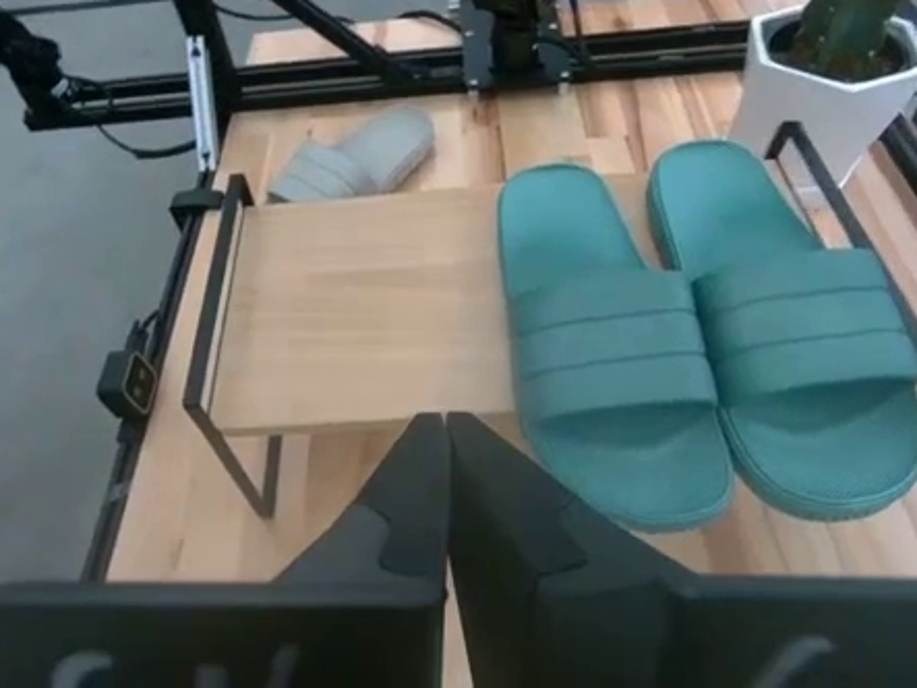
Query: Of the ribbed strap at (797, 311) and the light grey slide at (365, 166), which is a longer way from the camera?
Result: The light grey slide.
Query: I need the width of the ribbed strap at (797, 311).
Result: Approximately 3.8 in.
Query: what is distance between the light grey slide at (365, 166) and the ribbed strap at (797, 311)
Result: Approximately 18.1 in.
